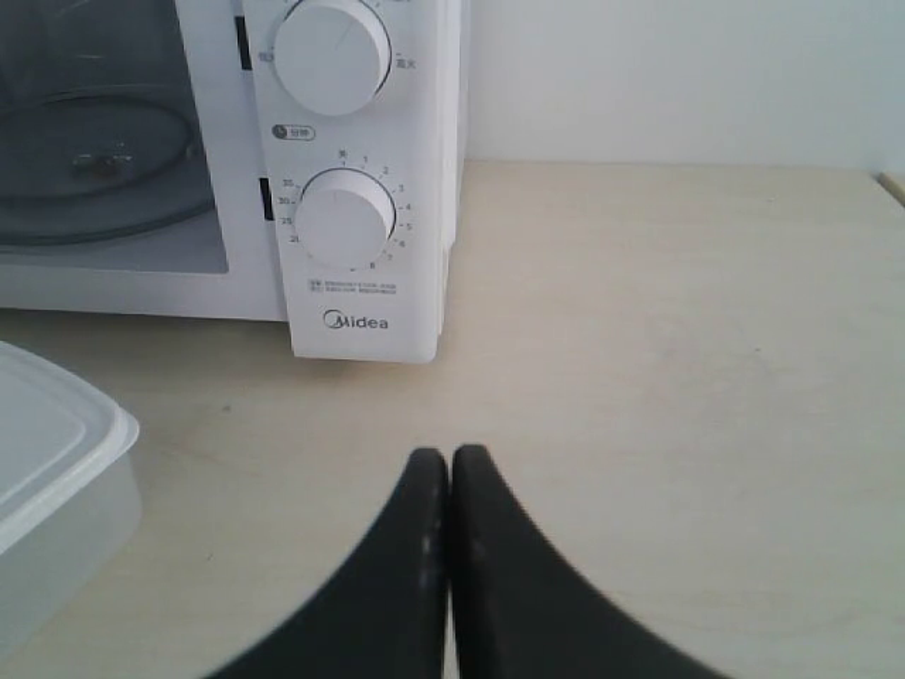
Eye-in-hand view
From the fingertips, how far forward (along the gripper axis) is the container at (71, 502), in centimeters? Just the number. 13.3
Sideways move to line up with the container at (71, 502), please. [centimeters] 14.7 left
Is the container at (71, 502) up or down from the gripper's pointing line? down
